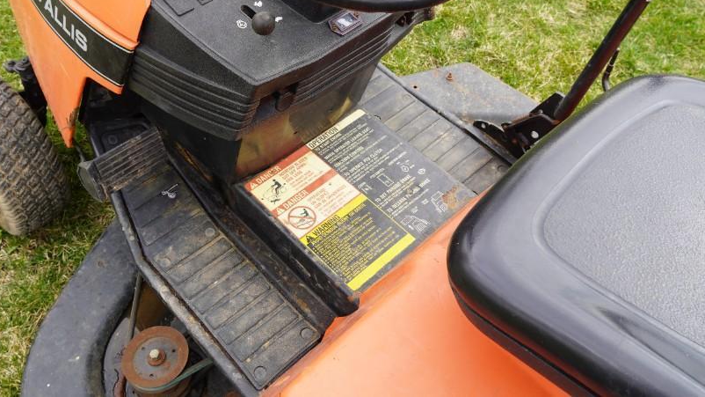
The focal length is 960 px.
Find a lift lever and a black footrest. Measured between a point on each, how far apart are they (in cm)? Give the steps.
Lift lever: at (610, 42), depth ≈ 114.1 cm
Black footrest: at (214, 283), depth ≈ 108.4 cm
Gap across the image ≈ 54.0 cm
Depth gap = 114.1 - 108.4 = 5.7 cm
Total distance = sqrt(gap across the image^2 + depth gap^2) = sqrt(54.0^2 + 5.7^2) = 54.3 cm
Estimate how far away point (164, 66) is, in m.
0.98
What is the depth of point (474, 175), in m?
1.24
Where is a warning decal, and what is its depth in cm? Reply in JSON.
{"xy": [358, 196], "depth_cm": 110.6}
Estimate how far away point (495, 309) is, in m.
0.77
